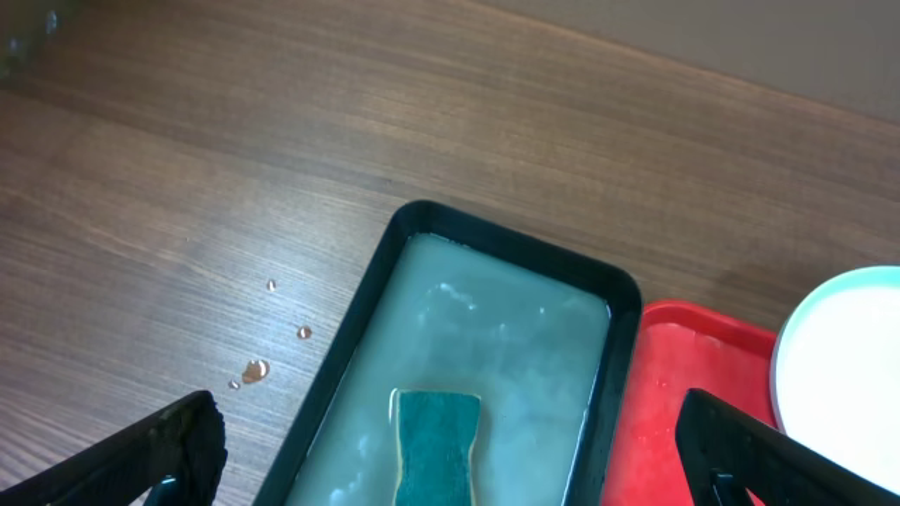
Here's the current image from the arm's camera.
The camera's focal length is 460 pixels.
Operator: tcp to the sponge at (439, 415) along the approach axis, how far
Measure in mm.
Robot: About 145 millimeters.
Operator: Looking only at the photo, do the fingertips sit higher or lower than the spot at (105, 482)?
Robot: Higher.
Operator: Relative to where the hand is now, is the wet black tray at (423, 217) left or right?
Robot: Left.
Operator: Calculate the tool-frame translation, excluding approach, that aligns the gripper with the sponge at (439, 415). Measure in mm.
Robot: 6 millimeters left, 148 millimeters down.
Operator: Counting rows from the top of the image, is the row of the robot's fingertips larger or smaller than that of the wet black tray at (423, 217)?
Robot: Larger.
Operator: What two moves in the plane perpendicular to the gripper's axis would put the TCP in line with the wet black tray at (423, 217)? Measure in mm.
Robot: 20 millimeters left, 58 millimeters down.
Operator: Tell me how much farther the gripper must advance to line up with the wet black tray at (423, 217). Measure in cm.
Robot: About 26.0 centimeters.
